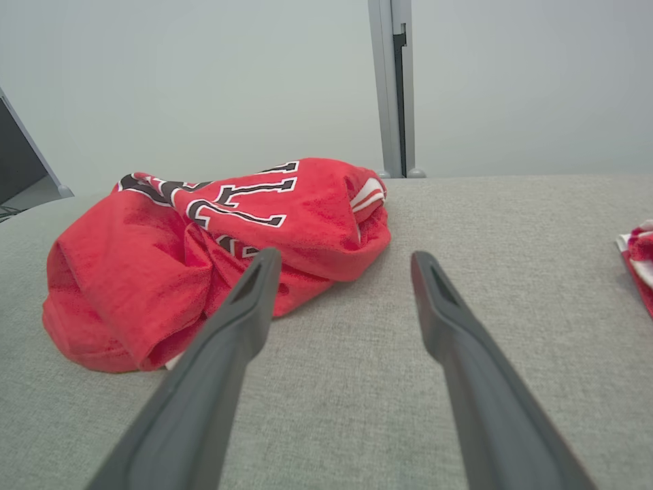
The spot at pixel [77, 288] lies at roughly 21.6 centimeters from the camera.
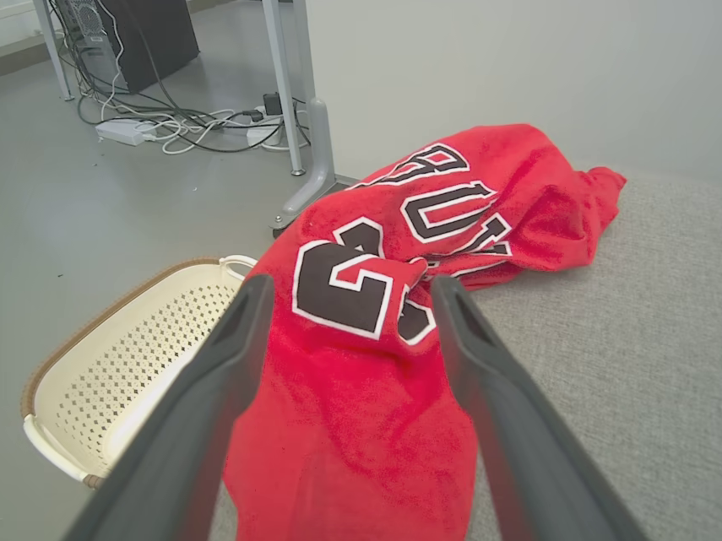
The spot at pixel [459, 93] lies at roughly 65.0 centimeters from the camera.
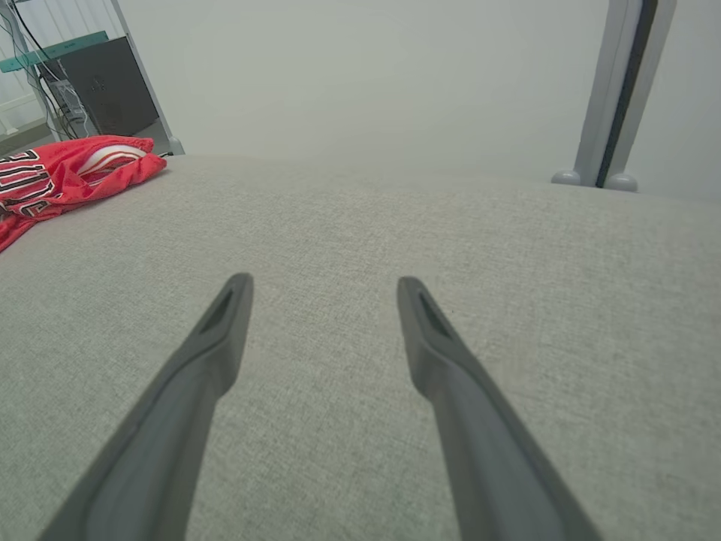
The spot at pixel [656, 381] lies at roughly 16.0 centimeters from the camera.
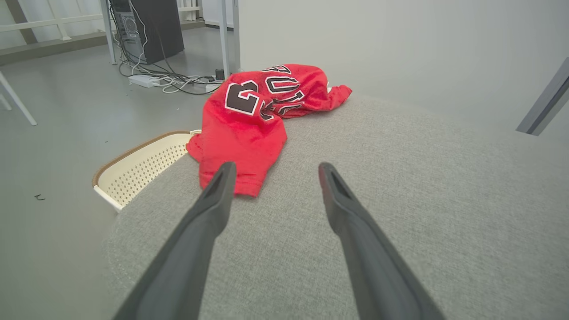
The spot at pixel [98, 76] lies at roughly 136.1 centimeters from the camera.
